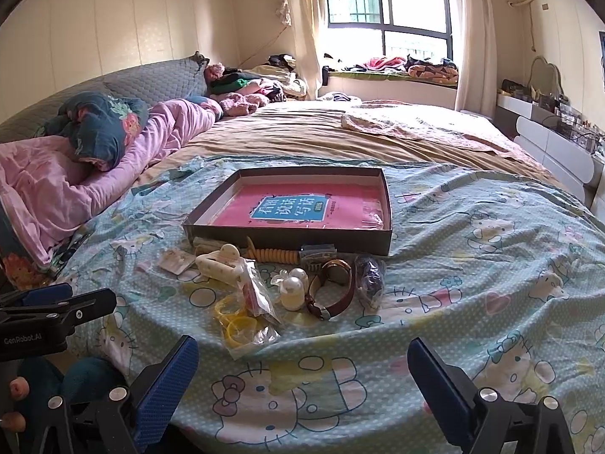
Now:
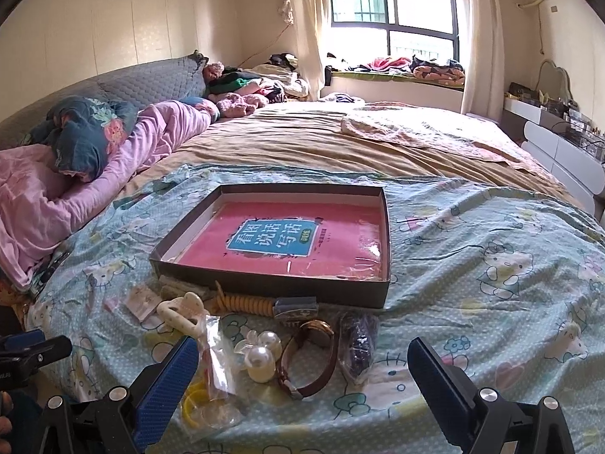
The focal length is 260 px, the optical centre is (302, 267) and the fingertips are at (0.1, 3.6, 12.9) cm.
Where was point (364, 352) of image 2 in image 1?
[377, 278]
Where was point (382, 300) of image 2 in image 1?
[386, 249]
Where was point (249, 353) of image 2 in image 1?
[283, 284]
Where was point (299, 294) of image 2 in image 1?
[320, 243]
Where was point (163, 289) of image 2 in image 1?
[198, 248]
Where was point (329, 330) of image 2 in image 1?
[347, 265]
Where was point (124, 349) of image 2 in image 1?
[161, 299]
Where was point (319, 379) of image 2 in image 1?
[342, 300]
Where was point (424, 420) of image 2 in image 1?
[430, 332]
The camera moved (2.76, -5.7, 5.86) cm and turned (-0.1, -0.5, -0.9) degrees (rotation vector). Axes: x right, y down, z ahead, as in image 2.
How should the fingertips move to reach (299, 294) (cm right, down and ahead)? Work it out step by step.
Match in image 1: (320, 243)
Lens distortion: small
With the camera's turn undone = (320, 243) rotated by (0.1, 0.5, 0.9) degrees = (323, 243)
Shift in y = 243 - 294 = -51 px
Pixels from centre = 243 - 267 = -24 px
Depth = (focal length · move down - pixels from centre · move ahead) / shift = (260 · (-5.7) - (-24) · 5.86) / (-51) = (-1482 - (-140.64)) / (-51) = -1341.36 / (-51) = 26.3 cm
Right of the camera = (x - centre x) · depth / focal length = (299 - 302) · 26.3 / 260 = -0.3 cm
Down from the camera = (y - centre y) · depth / focal length = (294 - 267) · 26.3 / 260 = 2.7 cm
Offset = (right, down, depth) - fingertips = (-0.3, 2.7, 26.3) - (0.1, 3.6, 12.9) = (-0.4, -0.9, 13.4) cm
Between the fingers? no
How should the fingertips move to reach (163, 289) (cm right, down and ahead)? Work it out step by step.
Match in image 1: (198, 248)
Lens distortion: too large to triangulate
Depth ≈ 28.5 cm
Right of the camera ≈ -17.1 cm
Down from the camera ≈ 2.7 cm
Offset = (right, down, depth) - fingertips = (-17.1, 2.7, 28.5) - (0.1, 3.6, 12.9) = (-17.2, -0.9, 15.6) cm
Between the fingers? no
